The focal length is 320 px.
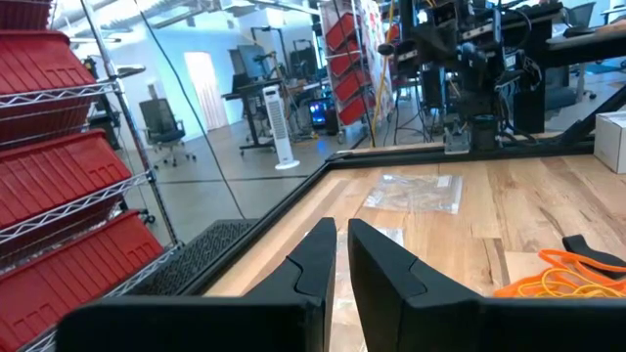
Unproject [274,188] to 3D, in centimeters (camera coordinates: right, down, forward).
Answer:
(-40.1, 8.7, 307.8)

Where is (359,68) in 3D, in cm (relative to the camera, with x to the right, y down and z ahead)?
(51.7, -130.5, 374.4)

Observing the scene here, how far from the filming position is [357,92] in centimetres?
391.0

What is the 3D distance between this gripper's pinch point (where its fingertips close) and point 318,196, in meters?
0.569

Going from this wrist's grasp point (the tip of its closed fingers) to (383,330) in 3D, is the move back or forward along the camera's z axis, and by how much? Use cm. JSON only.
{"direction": "back", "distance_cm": 3.9}

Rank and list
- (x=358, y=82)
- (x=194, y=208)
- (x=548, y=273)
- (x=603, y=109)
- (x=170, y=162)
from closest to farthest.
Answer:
(x=548, y=273) < (x=603, y=109) < (x=194, y=208) < (x=358, y=82) < (x=170, y=162)

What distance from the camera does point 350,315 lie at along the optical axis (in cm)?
33.3

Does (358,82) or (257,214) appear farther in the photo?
(358,82)

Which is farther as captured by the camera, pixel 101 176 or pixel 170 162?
pixel 170 162

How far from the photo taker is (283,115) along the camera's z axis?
3603 mm

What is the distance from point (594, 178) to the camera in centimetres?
50.6

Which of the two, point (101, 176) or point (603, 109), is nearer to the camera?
point (603, 109)

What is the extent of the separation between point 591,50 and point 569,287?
2.854 feet

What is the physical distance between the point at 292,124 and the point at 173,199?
207.1 centimetres

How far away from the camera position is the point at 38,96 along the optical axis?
927 mm

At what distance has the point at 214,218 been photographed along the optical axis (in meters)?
2.631

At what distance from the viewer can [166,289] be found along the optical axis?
2.348ft

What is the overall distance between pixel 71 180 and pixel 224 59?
4213 millimetres

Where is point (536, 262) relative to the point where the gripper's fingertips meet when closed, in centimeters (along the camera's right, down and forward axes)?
(23.9, 7.5, 24.4)

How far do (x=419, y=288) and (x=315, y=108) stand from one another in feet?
15.112

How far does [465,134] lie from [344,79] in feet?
11.111

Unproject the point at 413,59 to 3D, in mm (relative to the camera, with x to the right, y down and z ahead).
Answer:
(179, -220, 579)

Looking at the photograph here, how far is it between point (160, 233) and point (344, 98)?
259.9 centimetres

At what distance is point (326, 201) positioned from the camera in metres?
0.640

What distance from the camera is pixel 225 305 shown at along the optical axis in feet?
0.113

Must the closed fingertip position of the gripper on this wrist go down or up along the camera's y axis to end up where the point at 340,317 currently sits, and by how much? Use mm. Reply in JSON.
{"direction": "down", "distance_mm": 127}

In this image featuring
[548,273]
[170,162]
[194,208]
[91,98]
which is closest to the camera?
[548,273]
